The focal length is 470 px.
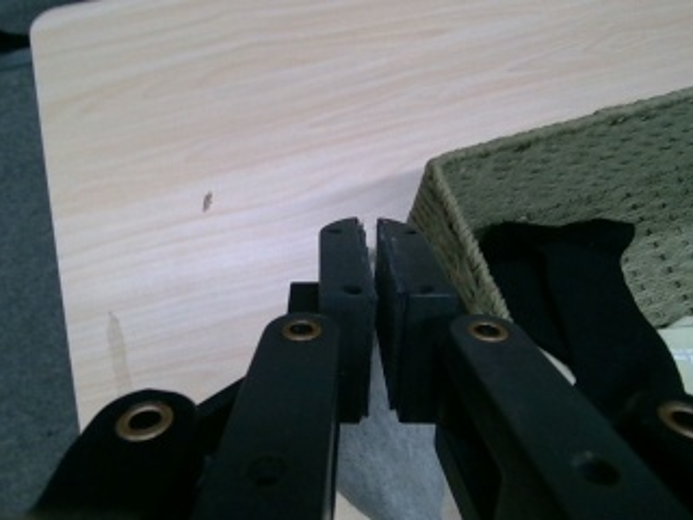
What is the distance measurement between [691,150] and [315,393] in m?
0.385

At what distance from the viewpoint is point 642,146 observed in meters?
0.299

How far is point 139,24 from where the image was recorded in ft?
1.318

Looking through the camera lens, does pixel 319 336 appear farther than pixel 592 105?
No

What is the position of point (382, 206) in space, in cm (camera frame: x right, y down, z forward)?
(2.7, -4.0, 35.6)

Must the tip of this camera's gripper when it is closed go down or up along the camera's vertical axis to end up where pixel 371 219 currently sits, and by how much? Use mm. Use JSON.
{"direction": "up", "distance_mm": 32}

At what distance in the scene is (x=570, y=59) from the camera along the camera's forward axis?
412 mm

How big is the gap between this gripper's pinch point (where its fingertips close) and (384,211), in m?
0.247

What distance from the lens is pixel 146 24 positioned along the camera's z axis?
1.319ft

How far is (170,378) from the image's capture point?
12.12 inches

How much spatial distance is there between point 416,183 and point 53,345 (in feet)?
3.004

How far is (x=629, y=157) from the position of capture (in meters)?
0.308

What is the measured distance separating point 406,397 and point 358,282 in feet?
0.078

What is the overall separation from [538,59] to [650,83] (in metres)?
0.099

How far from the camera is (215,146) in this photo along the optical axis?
1.203 feet

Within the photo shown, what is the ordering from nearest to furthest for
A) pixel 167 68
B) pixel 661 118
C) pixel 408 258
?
pixel 408 258, pixel 661 118, pixel 167 68

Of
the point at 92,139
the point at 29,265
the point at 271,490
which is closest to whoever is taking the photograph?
the point at 271,490

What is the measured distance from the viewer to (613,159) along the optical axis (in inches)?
11.98

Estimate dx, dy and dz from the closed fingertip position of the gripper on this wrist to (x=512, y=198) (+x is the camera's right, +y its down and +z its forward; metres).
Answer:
(0.102, -0.043, 0.201)

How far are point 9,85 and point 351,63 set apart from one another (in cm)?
117.4

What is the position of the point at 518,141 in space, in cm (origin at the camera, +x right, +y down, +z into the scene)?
(8.7, -6.0, 24.0)

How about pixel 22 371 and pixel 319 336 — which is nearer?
pixel 319 336

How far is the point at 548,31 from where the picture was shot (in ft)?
1.385

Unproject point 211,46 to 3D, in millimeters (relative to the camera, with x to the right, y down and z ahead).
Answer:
(-116, -182, 398)

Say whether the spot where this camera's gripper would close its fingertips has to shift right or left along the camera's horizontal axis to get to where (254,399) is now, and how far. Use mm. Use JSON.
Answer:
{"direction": "left", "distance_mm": 19}

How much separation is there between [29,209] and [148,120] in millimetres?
882

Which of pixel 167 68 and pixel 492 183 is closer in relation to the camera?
pixel 492 183
